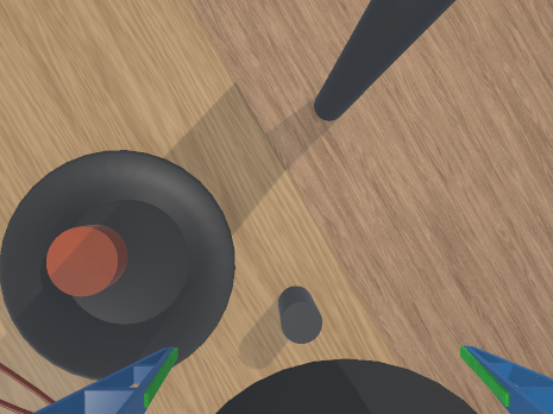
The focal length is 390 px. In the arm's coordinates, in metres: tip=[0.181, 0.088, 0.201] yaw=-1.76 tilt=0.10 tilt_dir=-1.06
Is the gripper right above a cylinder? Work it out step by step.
Cylinder: at (299, 315)
Going straight down, the gripper lands at: (287, 268)
Gap right in the image: about 0.005 m
Gap up in the image: about -0.025 m
Image right, in the arm's axes = (cos(yaw), sin(yaw)) = (cos(-1.76), sin(-1.76)) = (-0.188, -0.982)
Image up, in the arm's axes = (-sin(yaw), cos(yaw)) = (0.982, -0.188)
Move = gap right * image right + gap up * image up = 0.005 * (-0.188, -0.982) + (-0.025) * (0.982, -0.188) = (-0.025, 0.000) m
Goal = tip + move = (0.181, 0.088) + (-0.025, 0.000) = (0.156, 0.088) m
Distance to move = sqrt((-0.025)^2 + 0.000^2) = 0.025 m
Lined up (within 0.02 m)? 0.025 >= 0.02, so no
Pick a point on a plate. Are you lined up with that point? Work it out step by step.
Plate: at (155, 278)
Going straight down, the gripper lands at: (287, 268)
Gap right in the image: about -0.107 m
Gap up in the image: about -0.005 m
Image right, in the arm's axes = (cos(yaw), sin(yaw)) = (cos(-1.76), sin(-1.76)) = (-0.188, -0.982)
Image up, in the arm's axes = (-sin(yaw), cos(yaw)) = (0.982, -0.188)
Move = gap right * image right + gap up * image up = -0.107 * (-0.188, -0.982) + (-0.005) * (0.982, -0.188) = (0.015, 0.106) m
Goal = tip + move = (0.181, 0.088) + (0.015, 0.106) = (0.196, 0.194) m
Distance to move = sqrt(0.015^2 + 0.106^2) = 0.107 m
Lined up (within 0.02 m)? 0.107 >= 0.02, so no
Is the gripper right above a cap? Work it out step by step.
Cap: at (86, 259)
Going straight down, the gripper lands at: (287, 268)
Gap right in the image: about -0.151 m
Gap up in the image: about 0.014 m
Image right, in the arm's axes = (cos(yaw), sin(yaw)) = (cos(-1.76), sin(-1.76)) = (-0.188, -0.982)
Image up, in the arm's axes = (-sin(yaw), cos(yaw)) = (0.982, -0.188)
Move = gap right * image right + gap up * image up = -0.151 * (-0.188, -0.982) + 0.014 * (0.982, -0.188) = (0.042, 0.146) m
Goal = tip + move = (0.181, 0.088) + (0.042, 0.146) = (0.223, 0.234) m
Distance to move = sqrt(0.042^2 + 0.146^2) = 0.152 m
Lined up (within 0.02 m)? 0.152 >= 0.02, so no
